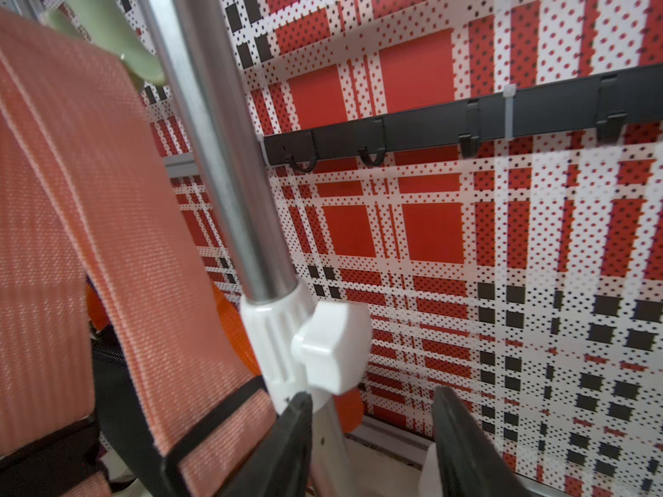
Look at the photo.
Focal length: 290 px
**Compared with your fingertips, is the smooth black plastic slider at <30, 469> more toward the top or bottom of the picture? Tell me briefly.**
The smooth black plastic slider at <30, 469> is nearer the bottom of the picture than the fingertips.

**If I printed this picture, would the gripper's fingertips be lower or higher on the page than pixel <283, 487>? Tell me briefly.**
In the picture, the gripper's fingertips appear higher than pixel <283, 487>.

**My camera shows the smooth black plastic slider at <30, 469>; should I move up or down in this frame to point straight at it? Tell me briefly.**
Down, in the image.

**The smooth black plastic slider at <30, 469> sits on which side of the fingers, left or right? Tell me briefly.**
Left.

